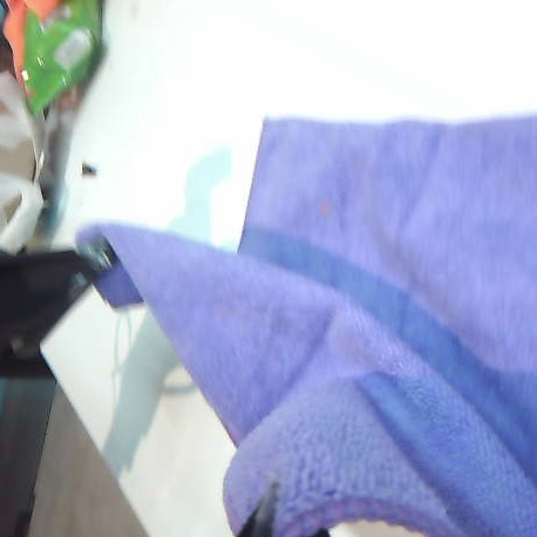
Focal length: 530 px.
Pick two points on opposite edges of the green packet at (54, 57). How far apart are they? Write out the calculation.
Physical size ≈ 8.8 cm
Endpoints: (25, 57), (96, 57)
Size in the image = 96 - 25 = 71 px
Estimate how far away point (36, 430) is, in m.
3.058
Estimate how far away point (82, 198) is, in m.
0.611
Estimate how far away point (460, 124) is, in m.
0.222
